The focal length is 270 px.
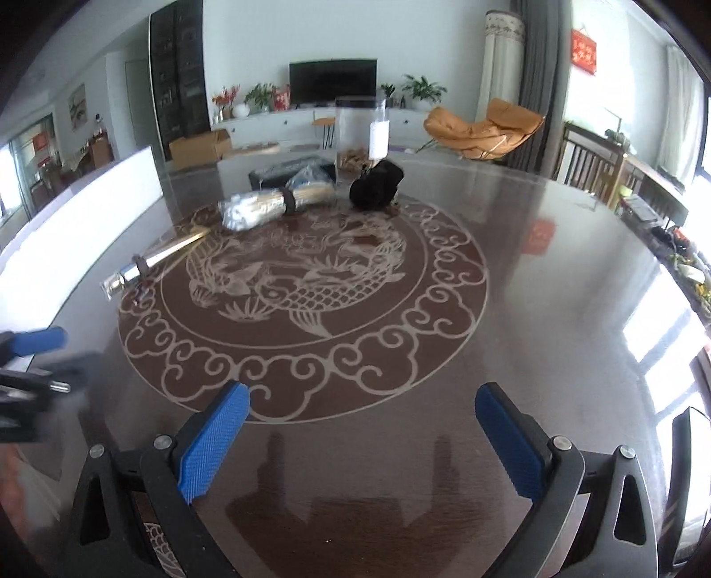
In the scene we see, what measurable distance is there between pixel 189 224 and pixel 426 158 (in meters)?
0.42

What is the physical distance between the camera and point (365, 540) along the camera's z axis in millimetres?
90

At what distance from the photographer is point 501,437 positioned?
0.08 metres

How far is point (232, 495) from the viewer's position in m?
0.10

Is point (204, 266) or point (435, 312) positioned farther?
point (204, 266)

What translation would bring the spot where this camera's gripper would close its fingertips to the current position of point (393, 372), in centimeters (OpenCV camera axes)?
(1.8, 0.1, 2.4)

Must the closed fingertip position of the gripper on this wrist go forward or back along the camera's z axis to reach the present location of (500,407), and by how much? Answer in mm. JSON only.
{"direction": "back", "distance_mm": 42}

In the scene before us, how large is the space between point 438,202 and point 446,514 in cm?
31.9

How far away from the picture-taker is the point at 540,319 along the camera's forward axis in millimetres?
182

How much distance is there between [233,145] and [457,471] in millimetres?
3289

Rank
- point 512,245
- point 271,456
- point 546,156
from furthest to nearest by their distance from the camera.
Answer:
point 546,156, point 512,245, point 271,456

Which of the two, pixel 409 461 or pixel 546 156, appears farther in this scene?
pixel 546 156

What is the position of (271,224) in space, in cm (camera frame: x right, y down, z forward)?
(-9.2, -8.6, 26.9)

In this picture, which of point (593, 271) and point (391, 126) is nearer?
point (593, 271)

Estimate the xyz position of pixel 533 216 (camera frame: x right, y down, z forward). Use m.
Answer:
(0.240, -0.124, 0.311)

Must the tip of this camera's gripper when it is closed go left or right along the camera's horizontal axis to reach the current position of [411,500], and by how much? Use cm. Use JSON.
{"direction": "right", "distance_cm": 2.3}

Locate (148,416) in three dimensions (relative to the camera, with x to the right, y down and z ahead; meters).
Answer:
(-0.130, 0.068, 0.122)

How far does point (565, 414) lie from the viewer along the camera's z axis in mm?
127

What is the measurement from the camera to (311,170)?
295 mm

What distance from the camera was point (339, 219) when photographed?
0.27 meters

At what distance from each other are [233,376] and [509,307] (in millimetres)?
199

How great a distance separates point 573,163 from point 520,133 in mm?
527

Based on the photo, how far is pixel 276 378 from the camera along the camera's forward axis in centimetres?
14.9

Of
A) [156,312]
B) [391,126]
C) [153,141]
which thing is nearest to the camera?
[156,312]

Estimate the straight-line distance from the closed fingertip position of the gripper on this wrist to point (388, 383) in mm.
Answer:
25

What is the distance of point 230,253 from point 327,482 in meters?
0.21

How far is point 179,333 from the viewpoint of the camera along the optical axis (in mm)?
168
